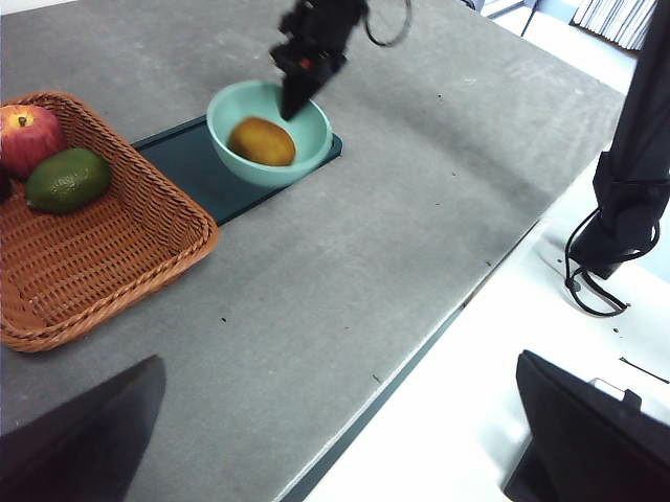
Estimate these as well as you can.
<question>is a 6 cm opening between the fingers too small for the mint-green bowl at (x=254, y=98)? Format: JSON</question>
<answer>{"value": true}</answer>
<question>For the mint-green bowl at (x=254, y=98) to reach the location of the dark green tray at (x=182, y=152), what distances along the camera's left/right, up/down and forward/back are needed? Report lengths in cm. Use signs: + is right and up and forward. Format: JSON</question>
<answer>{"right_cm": -9.4, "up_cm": -6.3, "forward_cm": 1.4}</answer>
